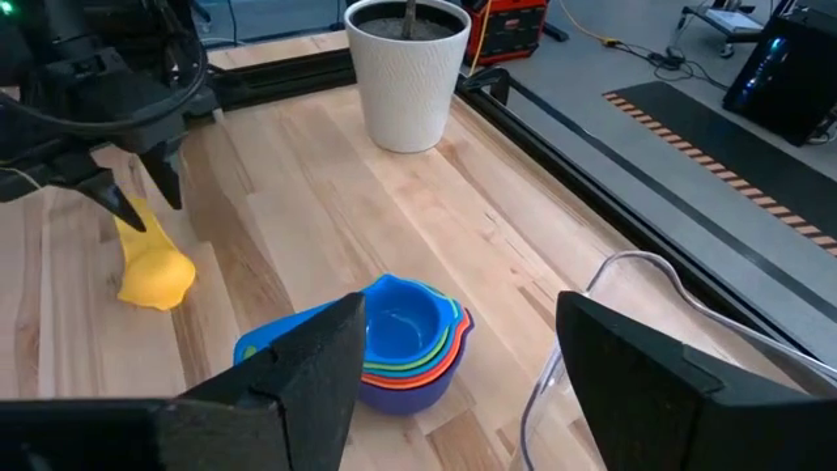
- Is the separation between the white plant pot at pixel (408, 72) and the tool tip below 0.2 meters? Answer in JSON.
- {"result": false}
